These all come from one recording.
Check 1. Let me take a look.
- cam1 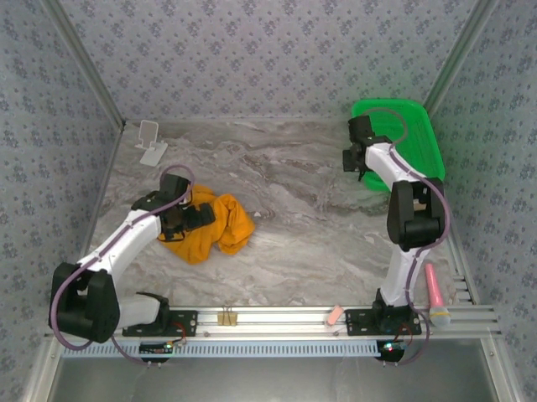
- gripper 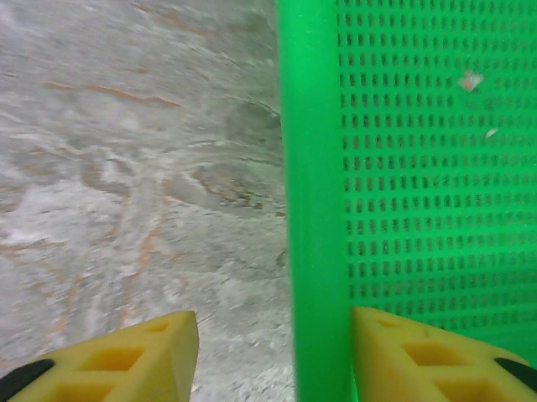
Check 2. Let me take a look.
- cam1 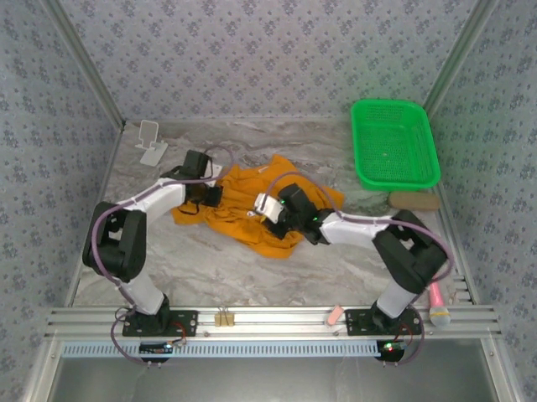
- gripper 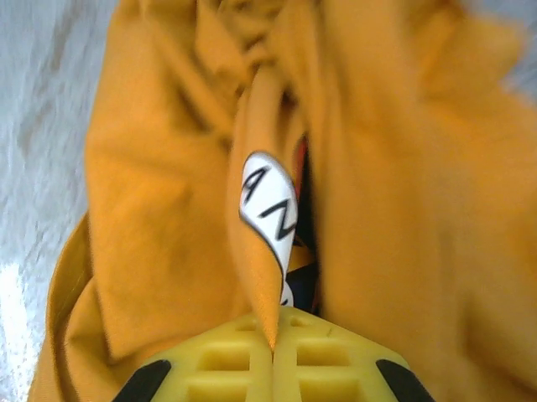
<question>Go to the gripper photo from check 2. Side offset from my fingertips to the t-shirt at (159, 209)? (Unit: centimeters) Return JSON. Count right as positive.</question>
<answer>{"right_cm": -4.6}</answer>
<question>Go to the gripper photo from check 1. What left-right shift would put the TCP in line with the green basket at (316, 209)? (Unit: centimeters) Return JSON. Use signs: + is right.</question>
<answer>{"right_cm": 1.1}</answer>
